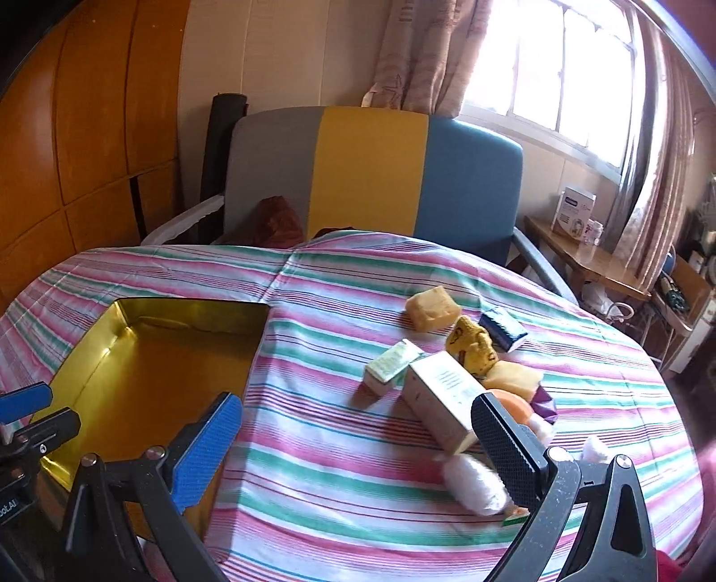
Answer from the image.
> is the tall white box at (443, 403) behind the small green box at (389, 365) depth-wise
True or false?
False
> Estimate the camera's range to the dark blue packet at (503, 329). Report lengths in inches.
14.4 inches
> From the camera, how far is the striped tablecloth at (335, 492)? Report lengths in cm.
20.0 centimetres
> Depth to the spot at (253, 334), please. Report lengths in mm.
328 millimetres
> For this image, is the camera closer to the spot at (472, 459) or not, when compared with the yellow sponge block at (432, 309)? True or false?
True
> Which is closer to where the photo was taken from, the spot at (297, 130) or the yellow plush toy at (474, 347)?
The yellow plush toy at (474, 347)
